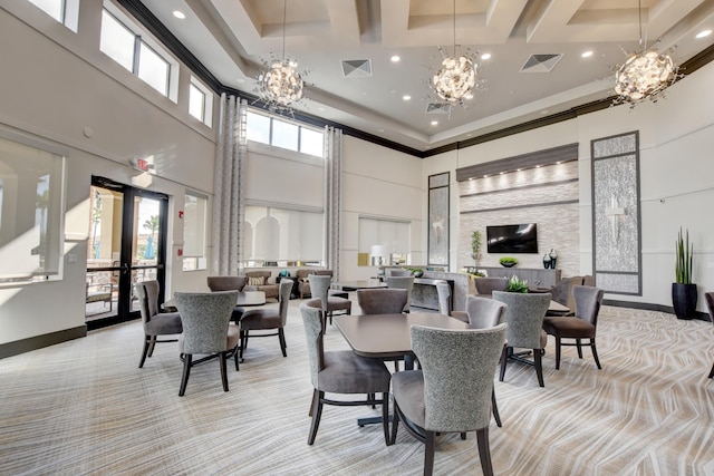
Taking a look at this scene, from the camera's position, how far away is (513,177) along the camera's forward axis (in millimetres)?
10766

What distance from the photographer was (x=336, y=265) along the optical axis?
33.2 ft

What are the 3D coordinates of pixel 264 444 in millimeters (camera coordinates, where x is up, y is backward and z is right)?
(-1445, -2275, -645)

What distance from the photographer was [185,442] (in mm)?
2283

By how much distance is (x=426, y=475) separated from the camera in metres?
1.75

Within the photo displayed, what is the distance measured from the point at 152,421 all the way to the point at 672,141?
1057cm

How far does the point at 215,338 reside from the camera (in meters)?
3.10

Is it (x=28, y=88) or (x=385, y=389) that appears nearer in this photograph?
(x=385, y=389)

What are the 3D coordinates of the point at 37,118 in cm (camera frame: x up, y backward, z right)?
(148, -404, -397)

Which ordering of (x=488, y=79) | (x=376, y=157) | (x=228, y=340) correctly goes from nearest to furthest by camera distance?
(x=228, y=340), (x=488, y=79), (x=376, y=157)

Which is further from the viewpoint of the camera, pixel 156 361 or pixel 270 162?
pixel 270 162

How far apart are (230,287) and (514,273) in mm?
7962

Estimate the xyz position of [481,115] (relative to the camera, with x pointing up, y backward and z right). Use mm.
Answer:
(3951, -10461, 4005)

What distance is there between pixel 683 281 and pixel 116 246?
1111cm

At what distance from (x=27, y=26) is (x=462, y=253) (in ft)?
37.8

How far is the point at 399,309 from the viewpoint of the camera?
3.48 metres

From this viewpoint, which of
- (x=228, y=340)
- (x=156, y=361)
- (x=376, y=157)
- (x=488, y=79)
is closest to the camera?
(x=228, y=340)

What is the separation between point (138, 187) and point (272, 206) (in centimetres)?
370

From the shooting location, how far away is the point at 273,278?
9.02 metres

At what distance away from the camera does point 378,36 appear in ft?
21.4

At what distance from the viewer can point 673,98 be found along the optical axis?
7.29 metres

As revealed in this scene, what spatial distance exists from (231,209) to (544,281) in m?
8.35

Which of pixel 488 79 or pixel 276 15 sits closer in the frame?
pixel 276 15
